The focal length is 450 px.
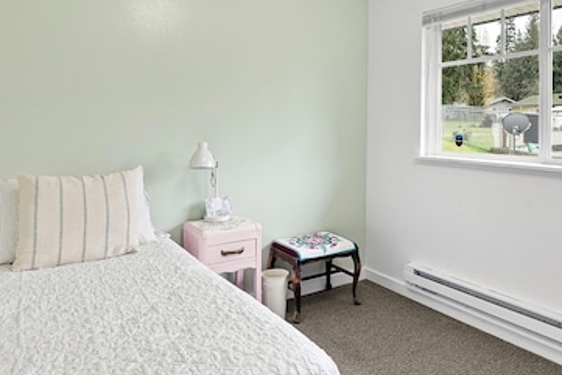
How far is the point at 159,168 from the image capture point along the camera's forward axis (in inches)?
123

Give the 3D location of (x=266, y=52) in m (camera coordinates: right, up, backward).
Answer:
(-0.09, 1.00, -3.33)

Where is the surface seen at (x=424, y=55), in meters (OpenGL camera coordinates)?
(1.06, 0.98, -3.16)

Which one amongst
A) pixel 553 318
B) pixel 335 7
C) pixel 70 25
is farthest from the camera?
pixel 335 7

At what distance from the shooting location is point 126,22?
2909mm

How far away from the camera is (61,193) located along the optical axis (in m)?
2.58

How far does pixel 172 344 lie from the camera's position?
5.36ft

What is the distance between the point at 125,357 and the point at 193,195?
1.72 meters

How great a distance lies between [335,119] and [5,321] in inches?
97.3

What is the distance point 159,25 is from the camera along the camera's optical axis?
9.80 ft

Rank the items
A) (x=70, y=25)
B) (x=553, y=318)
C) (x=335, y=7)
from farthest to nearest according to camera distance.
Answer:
1. (x=335, y=7)
2. (x=70, y=25)
3. (x=553, y=318)

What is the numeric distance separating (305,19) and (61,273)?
230 cm

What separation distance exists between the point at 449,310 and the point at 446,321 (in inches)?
3.9

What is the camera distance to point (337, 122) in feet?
12.1

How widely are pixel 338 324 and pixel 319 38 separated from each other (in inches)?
83.3

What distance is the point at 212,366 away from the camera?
1485mm

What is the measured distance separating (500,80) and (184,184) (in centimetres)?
221

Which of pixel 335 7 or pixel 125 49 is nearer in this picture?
pixel 125 49

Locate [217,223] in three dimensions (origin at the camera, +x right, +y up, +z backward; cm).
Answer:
(-38, -21, -311)

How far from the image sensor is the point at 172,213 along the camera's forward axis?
3184 millimetres

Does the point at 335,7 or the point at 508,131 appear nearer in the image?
the point at 508,131

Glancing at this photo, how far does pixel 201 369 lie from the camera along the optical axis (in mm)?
1474

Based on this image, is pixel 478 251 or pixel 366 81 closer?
pixel 478 251
